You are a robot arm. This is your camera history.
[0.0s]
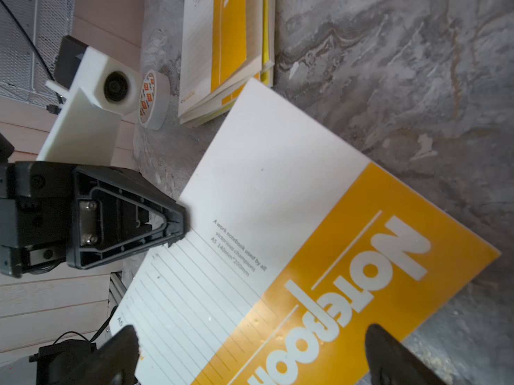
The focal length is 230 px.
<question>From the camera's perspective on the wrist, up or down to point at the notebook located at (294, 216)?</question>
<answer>Up, in the image.</answer>
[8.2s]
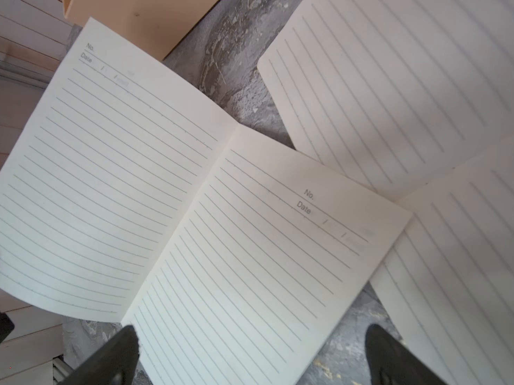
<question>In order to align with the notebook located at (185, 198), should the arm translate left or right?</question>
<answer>The answer is left.</answer>
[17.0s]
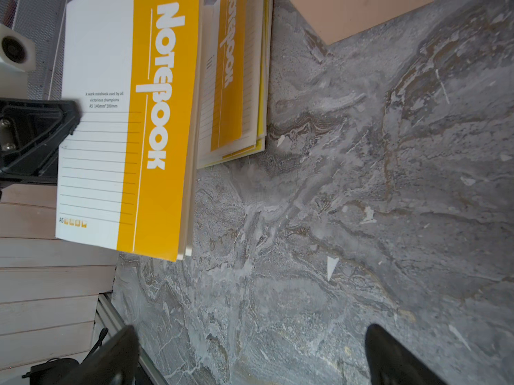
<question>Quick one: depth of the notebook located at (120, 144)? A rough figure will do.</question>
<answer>20 centimeters or so.</answer>
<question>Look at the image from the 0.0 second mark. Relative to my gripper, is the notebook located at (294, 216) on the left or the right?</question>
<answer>It's right for the notebook located at (294, 216).</answer>
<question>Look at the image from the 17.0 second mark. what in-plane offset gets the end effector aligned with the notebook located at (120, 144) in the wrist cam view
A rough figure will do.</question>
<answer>Shift it 11 centimeters to the left and 4 centimeters up.</answer>
